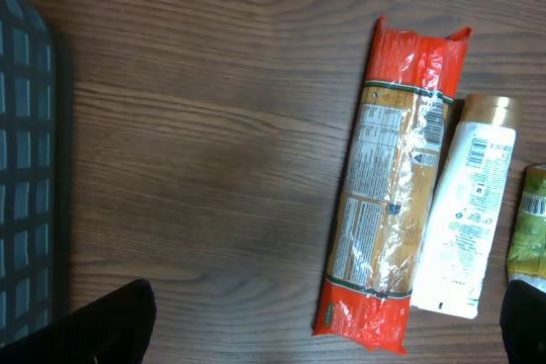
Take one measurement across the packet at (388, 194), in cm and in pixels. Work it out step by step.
Physical size ≈ 27.2 cm
Edge pixels: (359, 342), (421, 36)
Size in the image = √((421 − 359)² + (342 − 36)²) = 312 px
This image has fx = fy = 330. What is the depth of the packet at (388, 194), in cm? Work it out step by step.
Depth = focal length × physical size ÷ size in the image = 330 × 27.2 ÷ 312 = 28.8 cm
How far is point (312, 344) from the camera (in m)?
0.335
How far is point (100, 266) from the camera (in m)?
0.316
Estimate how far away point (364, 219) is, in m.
0.290
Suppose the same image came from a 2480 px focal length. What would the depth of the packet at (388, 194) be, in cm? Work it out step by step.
Depth = focal length × physical size ÷ size in the image = 2480 × 27.2 ÷ 312 = 216.2 cm
